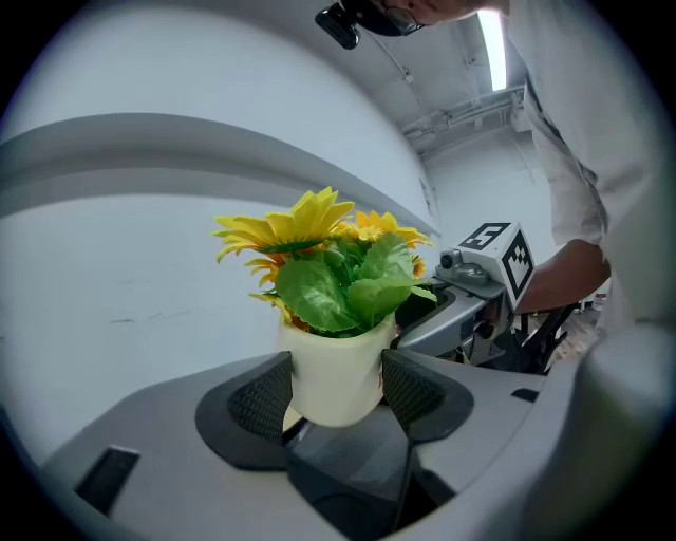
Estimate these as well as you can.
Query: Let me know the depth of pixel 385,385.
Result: 8.5 centimetres.
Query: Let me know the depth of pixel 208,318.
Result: 35.4 centimetres.
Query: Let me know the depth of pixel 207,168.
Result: 36.0 centimetres.
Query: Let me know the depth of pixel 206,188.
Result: 36.3 centimetres.
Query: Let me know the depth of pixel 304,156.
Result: 48.9 centimetres.
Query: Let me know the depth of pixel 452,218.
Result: 222.6 centimetres.
